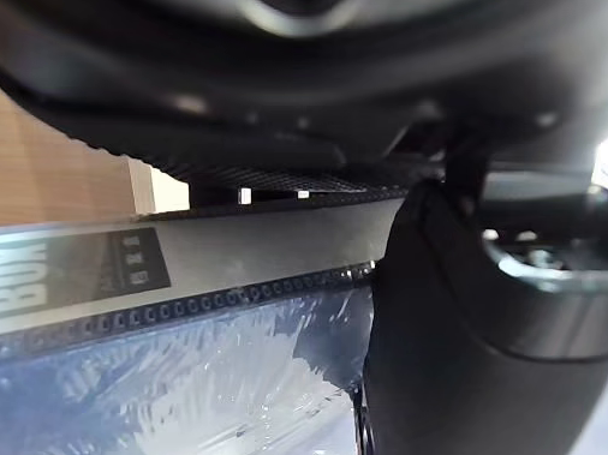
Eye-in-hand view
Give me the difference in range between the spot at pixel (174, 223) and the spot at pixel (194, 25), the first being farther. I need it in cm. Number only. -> 4.1
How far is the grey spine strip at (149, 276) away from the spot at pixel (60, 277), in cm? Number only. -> 1.7
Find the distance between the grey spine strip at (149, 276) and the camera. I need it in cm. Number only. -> 7.6
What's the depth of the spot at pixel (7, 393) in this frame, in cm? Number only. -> 6.2
